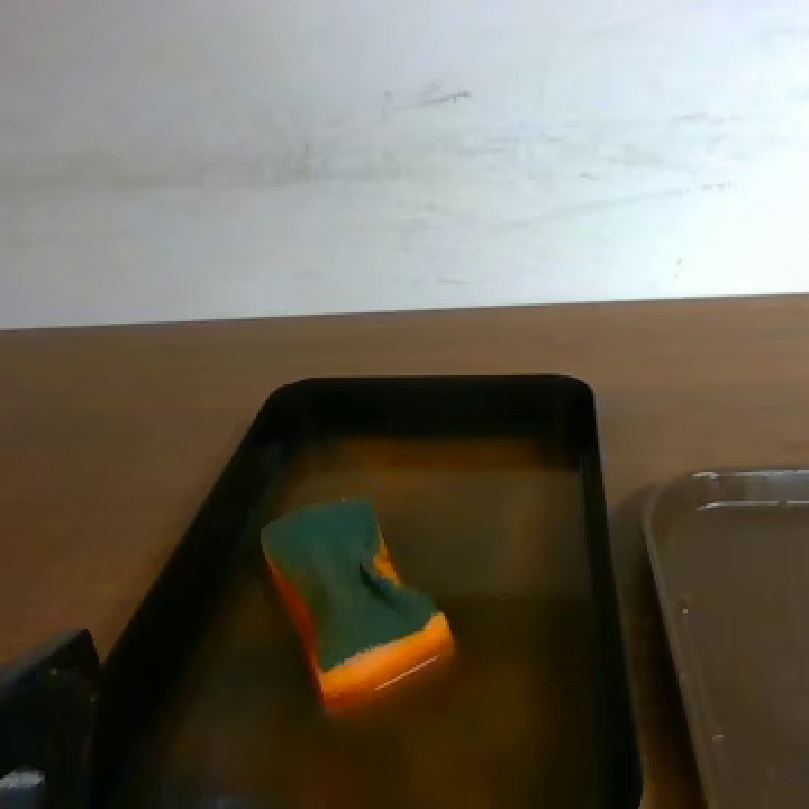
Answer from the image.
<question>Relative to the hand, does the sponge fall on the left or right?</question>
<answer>left</answer>
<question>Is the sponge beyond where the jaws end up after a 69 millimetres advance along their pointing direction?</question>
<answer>yes</answer>
